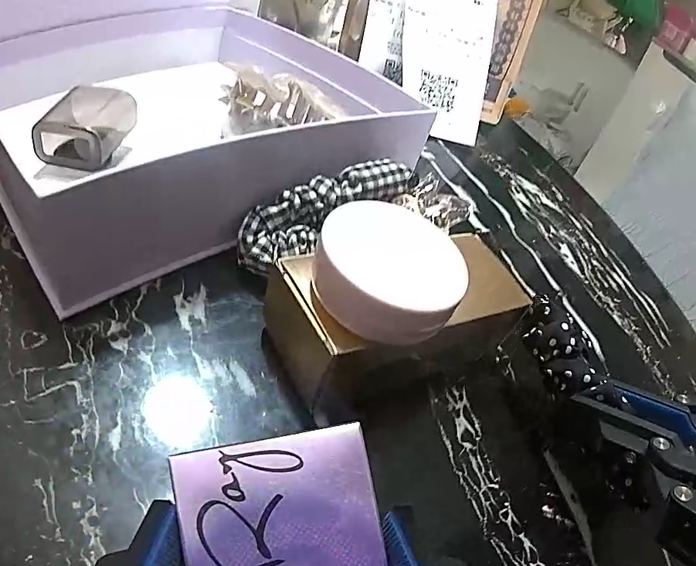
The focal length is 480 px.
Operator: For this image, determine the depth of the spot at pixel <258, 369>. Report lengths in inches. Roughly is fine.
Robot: 7 inches.
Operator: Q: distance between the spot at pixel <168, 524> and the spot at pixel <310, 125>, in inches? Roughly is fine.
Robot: 7 inches.
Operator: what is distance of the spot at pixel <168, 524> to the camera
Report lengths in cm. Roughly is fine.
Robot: 9 centimetres.
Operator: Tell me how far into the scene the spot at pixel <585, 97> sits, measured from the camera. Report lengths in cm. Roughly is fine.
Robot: 197 centimetres.
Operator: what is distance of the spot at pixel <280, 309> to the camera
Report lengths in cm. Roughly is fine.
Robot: 17 centimetres.
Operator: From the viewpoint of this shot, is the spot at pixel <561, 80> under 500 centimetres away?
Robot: Yes.
